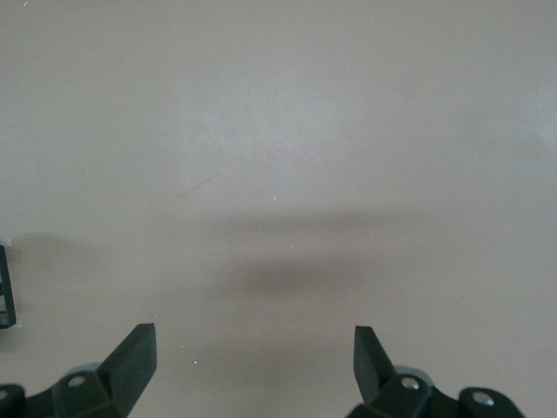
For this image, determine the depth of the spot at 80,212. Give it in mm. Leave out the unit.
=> 515
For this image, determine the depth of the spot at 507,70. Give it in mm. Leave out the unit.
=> 491
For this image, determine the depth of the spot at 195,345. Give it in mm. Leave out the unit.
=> 543
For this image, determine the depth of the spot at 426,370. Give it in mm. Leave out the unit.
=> 550
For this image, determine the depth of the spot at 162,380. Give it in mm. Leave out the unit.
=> 550
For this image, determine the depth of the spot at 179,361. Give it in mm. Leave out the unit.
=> 546
